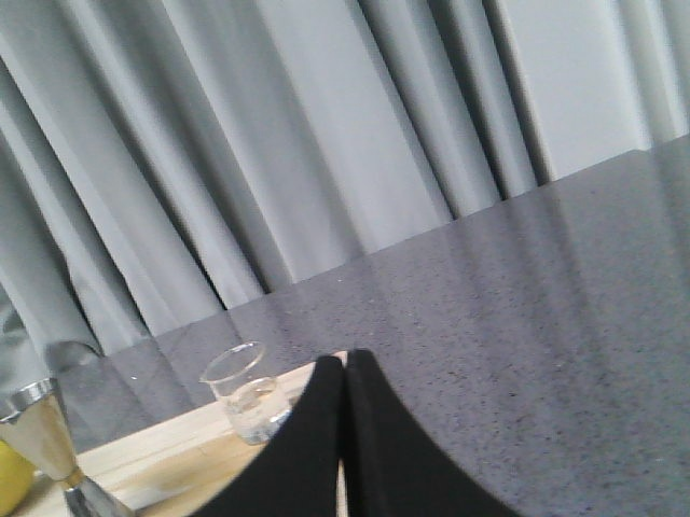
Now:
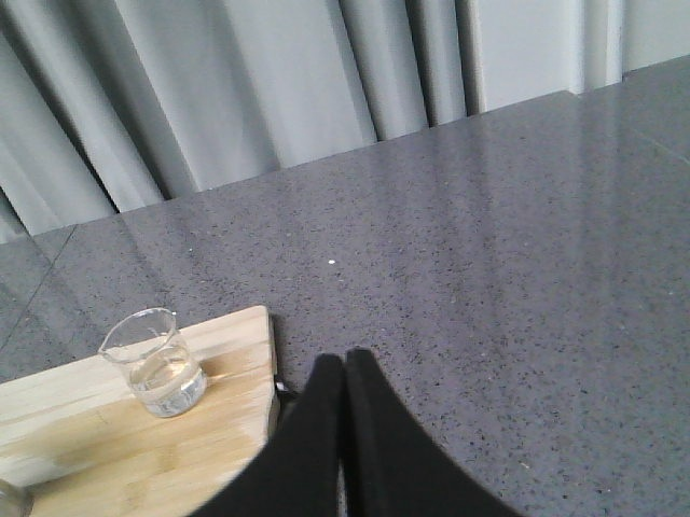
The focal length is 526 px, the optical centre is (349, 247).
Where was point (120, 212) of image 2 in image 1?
[227, 309]
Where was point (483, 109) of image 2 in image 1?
[553, 178]
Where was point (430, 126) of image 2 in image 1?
[503, 200]
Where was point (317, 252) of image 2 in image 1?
[398, 309]
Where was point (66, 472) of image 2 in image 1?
[169, 495]
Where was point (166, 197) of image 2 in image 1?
[266, 291]
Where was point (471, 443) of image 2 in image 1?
[553, 438]
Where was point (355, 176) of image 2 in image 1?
[433, 248]
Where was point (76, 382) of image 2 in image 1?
[182, 429]
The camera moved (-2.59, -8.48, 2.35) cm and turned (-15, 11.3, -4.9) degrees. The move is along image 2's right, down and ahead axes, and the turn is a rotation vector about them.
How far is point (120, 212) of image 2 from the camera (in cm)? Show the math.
Match in image 1: (227, 309)
Lens distortion: small
Corrected for the turn = (227, 309) rotated by (15, -11.3, 4.9) degrees = (110, 153)
Shift in y = 153 − 212 = -59 px
Pixels from centre = 153 − 247 = -94 px
Depth = (focal length × move down − pixels from centre × move ahead) / shift = (526 × (-8.48) − (-94) × 2.35) / (-59) = (-4460.48 − (-220.9)) / (-59) = -4239.58 / (-59) = 71.9 cm
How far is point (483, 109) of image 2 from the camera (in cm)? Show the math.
Match in image 1: (553, 178)
Lens distortion: small
Corrected for the turn = (553, 178) rotated by (15, -11.3, 4.9) degrees = (461, 52)
Shift in y = 52 − 109 = -57 px
Pixels from centre = 52 − 247 = -195 px
Depth = (focal length × move down − pixels from centre × move ahead) / shift = (526 × (-8.48) − (-195) × 2.35) / (-57) = (-4460.48 − (-458.25)) / (-57) = -4002.23 / (-57) = 70.2 cm
